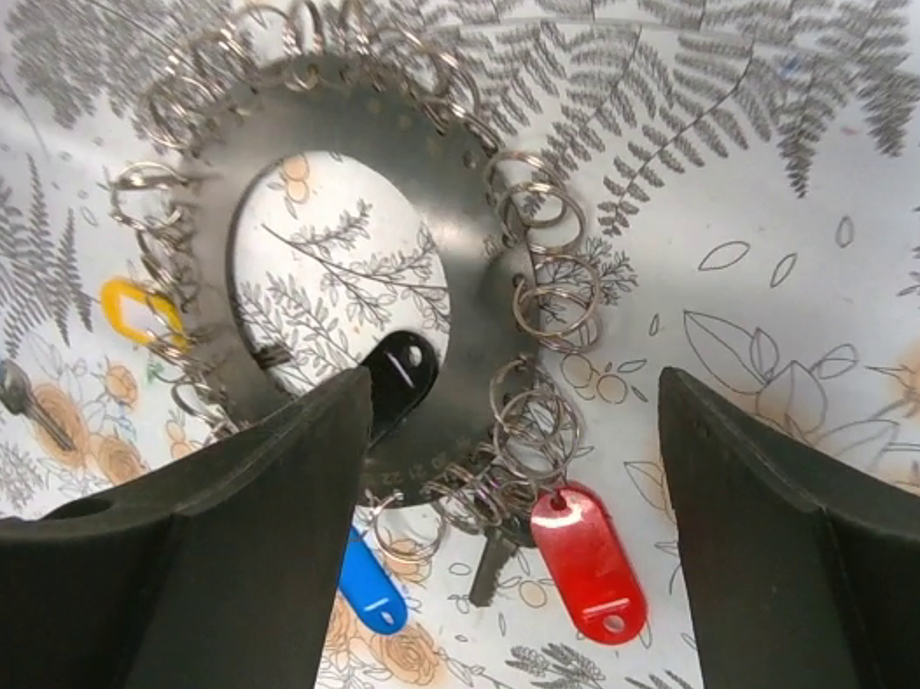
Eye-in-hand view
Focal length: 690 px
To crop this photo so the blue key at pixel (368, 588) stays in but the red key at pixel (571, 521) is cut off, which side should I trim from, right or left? right
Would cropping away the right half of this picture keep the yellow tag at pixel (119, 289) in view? yes
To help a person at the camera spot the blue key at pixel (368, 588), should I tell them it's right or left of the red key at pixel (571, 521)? left
